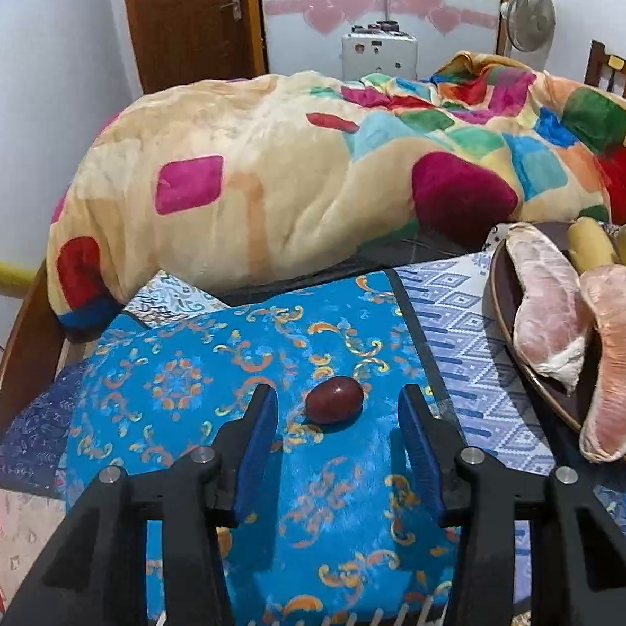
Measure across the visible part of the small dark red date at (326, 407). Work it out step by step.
True size ≈ 2.8 cm
Opposite edges: (305, 418), (363, 390)
Size in pixels = sqrt((363 - 305)^2 + (418 - 390)^2) = 64 px
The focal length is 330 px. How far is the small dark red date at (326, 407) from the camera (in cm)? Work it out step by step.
Depth = focal length * true size / size in pixels = 330 * 2.8 / 64 = 14.4 cm
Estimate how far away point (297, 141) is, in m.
0.376
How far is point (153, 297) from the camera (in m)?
0.272
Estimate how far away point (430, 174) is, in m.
0.318
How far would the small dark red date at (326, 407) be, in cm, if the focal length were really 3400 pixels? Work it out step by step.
Depth = focal length * true size / size in pixels = 3400 * 2.8 / 64 = 148.8 cm
